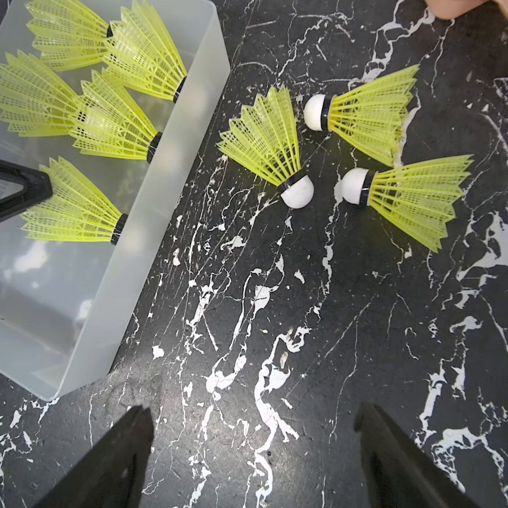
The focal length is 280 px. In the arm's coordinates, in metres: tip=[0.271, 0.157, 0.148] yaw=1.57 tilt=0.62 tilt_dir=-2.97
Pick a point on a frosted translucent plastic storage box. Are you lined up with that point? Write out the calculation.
Frosted translucent plastic storage box: at (34, 304)
Going straight down, the gripper lands at: (278, 351)
Gap right in the image ≈ -0.223 m
Gap up in the image ≈ 0.033 m
Image right, in the arm's axes = (cos(yaw), sin(yaw)) = (cos(1.57), sin(1.57)) = (0.001, 1.000)
Image up, in the arm's axes = (-sin(yaw), cos(yaw)) = (-1.000, 0.001)
Move = gap right × image right + gap up × image up = -0.223 × (0.001, 1.000) + 0.033 × (-1.000, 0.001) = (-0.033, -0.223) m
New position = tip + move = (0.271, 0.157) + (-0.033, -0.223) = (0.238, -0.066) m
Length of the move = √((-0.033)² + (-0.223)²) = 0.225 m
Lined up (within 0.02 m)? 0.225 ≥ 0.02, so no
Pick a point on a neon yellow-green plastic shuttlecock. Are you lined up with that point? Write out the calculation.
Neon yellow-green plastic shuttlecock: at (34, 101)
Going straight down, the gripper lands at: (278, 351)
Gap right in the image ≈ -0.189 m
Gap up in the image ≈ 0.181 m
Image right, in the arm's axes = (cos(yaw), sin(yaw)) = (cos(1.57), sin(1.57)) = (0.001, 1.000)
Image up, in the arm's axes = (-sin(yaw), cos(yaw)) = (-1.000, 0.001)
Move = gap right × image right + gap up × image up = -0.189 × (0.001, 1.000) + 0.181 × (-1.000, 0.001) = (-0.181, -0.189) m
New position = tip + move = (0.271, 0.157) + (-0.181, -0.189) = (0.090, -0.032) m
Length of the move = √((-0.181)² + (-0.189)²) = 0.262 m
Lined up (within 0.02 m)? 0.262 ≥ 0.02, so no
